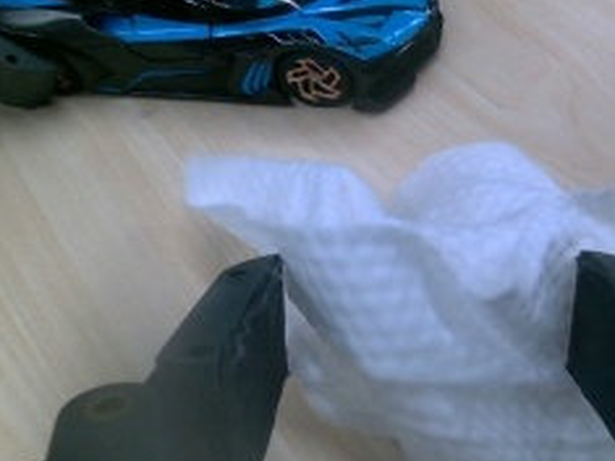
Measured in 3D, the distance from point (464, 402) to point (448, 260) is 2 cm.
The distance between the lens and point (577, 145) is 15 cm.
The estimated depth of point (448, 260) from the camera is 9 cm.
The distance separating point (577, 145) and point (299, 182) is roughly 9 cm.
The distance between the lens and point (464, 402) is 9 cm.
The z-distance from the camera to point (299, 182) is 10 cm.
Looking at point (592, 30) and point (509, 205), what sits nearer the lens is point (509, 205).
